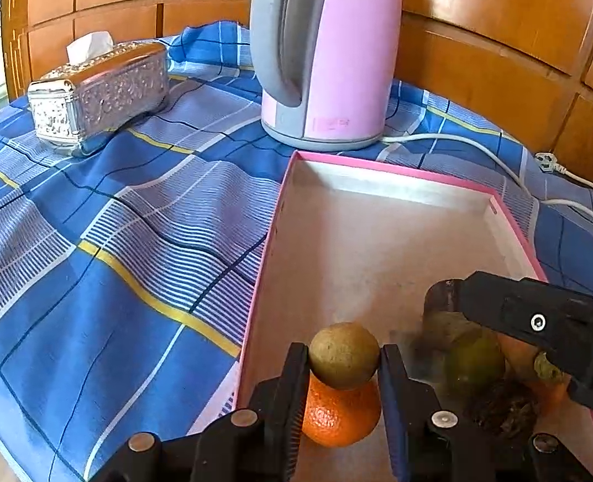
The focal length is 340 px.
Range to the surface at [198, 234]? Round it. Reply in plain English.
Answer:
Looking through the camera, the surface at [198, 234] is about 23 centimeters away.
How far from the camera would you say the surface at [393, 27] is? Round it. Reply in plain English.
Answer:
The z-distance from the camera to the surface at [393, 27] is 29 centimeters.
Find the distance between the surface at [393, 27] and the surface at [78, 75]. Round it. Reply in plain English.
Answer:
The segment joining the surface at [393, 27] and the surface at [78, 75] has a length of 34 centimeters.
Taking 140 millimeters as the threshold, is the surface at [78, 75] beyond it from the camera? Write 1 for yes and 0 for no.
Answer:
1
